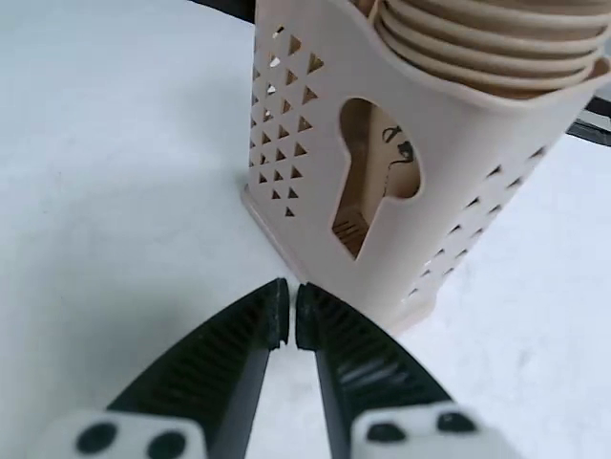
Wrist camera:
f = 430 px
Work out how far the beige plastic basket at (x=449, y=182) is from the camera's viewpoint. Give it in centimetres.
Around 15.0 centimetres
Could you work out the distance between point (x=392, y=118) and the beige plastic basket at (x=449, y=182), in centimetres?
Around 3.0 centimetres
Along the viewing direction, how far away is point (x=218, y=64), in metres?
Around 0.418 metres
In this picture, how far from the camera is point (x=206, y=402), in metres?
Around 0.085 metres
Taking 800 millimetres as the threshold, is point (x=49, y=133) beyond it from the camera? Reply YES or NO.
NO
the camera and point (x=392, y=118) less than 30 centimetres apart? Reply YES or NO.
YES
